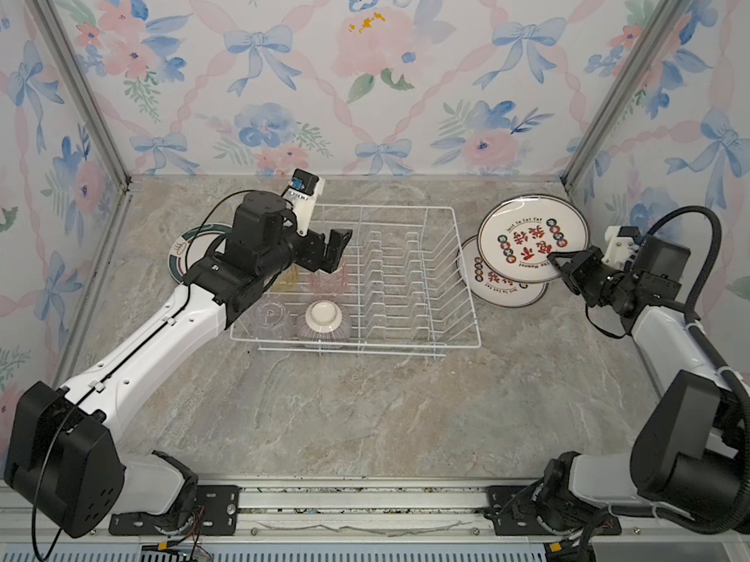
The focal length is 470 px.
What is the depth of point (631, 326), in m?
0.638
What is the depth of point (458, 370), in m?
0.910
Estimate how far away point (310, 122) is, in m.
1.144
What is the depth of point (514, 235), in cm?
93.5
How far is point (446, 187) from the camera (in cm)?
121.7
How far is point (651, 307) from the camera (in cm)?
61.3
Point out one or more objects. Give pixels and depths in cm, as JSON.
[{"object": "yellow glass cup", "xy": [288, 282], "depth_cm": 97.8}, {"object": "clear glass cup", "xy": [270, 314], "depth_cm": 86.1}, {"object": "pink glass cup", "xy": [335, 282], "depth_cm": 93.9}, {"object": "white wire dish rack", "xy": [401, 285], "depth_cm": 102.5}, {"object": "striped ceramic bowl", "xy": [323, 317], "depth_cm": 89.3}]
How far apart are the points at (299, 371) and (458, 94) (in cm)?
70.7
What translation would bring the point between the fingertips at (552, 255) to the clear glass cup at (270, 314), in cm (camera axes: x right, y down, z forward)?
-52.8, 10.6, -2.0
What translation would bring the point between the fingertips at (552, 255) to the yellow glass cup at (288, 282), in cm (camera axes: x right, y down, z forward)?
-50.3, 6.1, 9.7
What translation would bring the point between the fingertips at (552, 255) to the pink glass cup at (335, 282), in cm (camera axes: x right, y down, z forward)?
-40.5, 5.7, 5.8
